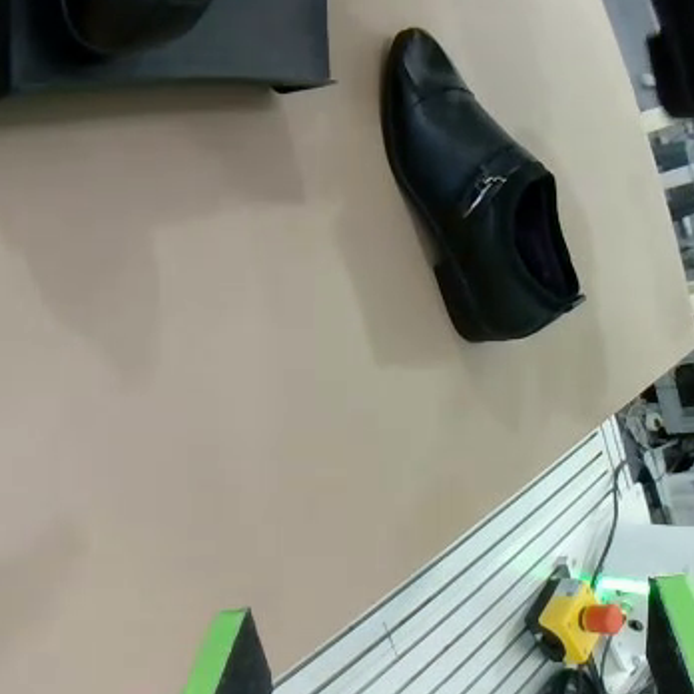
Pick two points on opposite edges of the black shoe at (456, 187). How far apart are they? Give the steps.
Physical span: about 10.1 cm
Opposite edges: (412, 205), (531, 157)
Span in pixels = sqrt((531 - 412)^2 + (205 - 157)^2) = 128 px
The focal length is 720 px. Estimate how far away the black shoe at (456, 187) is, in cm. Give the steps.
Distance from the camera = focal length * physical span / span in pixels = 720 * 10.1 / 128 = 56.8 cm
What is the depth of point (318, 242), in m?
0.491
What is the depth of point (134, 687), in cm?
35.5
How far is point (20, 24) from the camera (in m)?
0.268
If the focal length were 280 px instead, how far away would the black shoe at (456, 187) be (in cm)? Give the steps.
Distance from the camera = focal length * physical span / span in pixels = 280 * 10.1 / 128 = 22.1 cm
